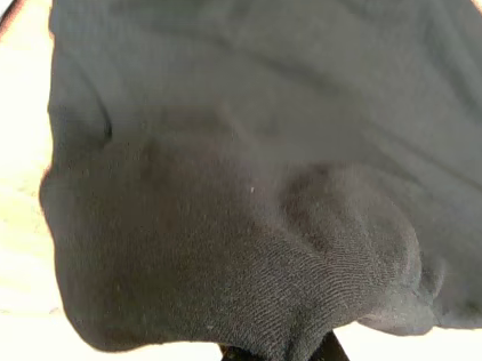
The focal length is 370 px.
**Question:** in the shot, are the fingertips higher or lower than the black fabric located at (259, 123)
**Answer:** Lower

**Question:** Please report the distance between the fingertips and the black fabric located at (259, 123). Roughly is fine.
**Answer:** Approx. 22 centimetres

